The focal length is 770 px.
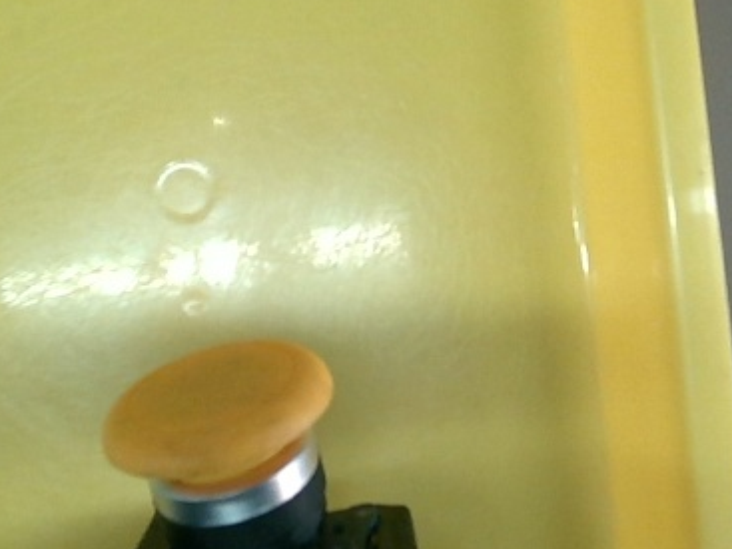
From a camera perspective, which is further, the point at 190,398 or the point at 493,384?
the point at 493,384

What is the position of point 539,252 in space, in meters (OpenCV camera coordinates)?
(0.048, -0.006, 0.218)

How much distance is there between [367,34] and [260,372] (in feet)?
0.358

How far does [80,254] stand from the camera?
20.0cm

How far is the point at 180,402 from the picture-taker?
0.143 meters

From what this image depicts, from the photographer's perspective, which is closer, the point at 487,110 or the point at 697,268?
the point at 697,268

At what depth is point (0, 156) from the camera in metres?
0.199

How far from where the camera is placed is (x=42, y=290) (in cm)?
19.8

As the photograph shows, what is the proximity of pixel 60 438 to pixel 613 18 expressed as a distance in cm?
18.1

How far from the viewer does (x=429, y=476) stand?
0.689 ft

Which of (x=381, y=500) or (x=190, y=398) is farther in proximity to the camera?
(x=381, y=500)

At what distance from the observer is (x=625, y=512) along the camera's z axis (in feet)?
0.695

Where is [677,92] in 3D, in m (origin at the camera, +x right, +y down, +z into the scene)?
(0.078, -0.046, 0.196)

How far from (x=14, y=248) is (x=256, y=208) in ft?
0.209

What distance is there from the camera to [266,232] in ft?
0.679

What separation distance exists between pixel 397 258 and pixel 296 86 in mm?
54

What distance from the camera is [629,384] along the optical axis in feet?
0.685

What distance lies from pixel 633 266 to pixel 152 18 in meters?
0.144

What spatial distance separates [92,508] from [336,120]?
0.121 meters

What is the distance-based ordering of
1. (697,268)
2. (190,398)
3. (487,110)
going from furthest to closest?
(487,110) > (697,268) > (190,398)

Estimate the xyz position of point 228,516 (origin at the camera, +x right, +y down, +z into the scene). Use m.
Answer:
(-0.023, 0.040, 0.127)

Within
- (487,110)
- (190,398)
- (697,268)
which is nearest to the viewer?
(190,398)

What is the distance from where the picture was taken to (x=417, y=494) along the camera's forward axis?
209 mm
